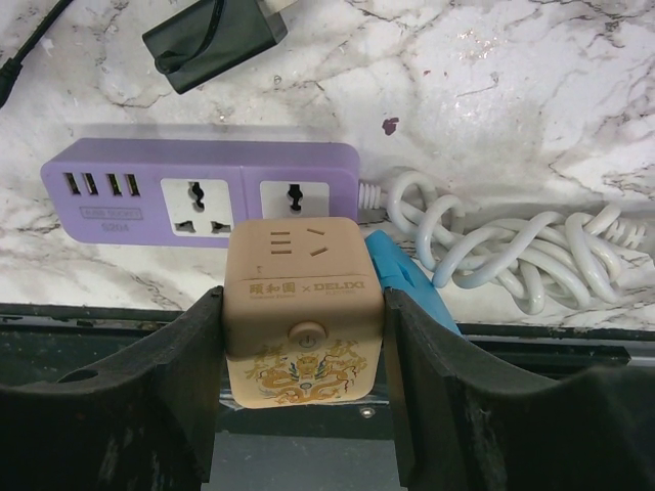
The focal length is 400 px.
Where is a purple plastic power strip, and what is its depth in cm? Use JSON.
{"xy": [94, 215], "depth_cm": 20.9}
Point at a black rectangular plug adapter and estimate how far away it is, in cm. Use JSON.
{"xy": [249, 30], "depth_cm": 15.2}
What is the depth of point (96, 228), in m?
0.214
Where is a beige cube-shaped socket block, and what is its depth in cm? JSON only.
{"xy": [303, 307], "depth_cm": 13.2}
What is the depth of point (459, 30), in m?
0.179
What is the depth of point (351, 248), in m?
0.156
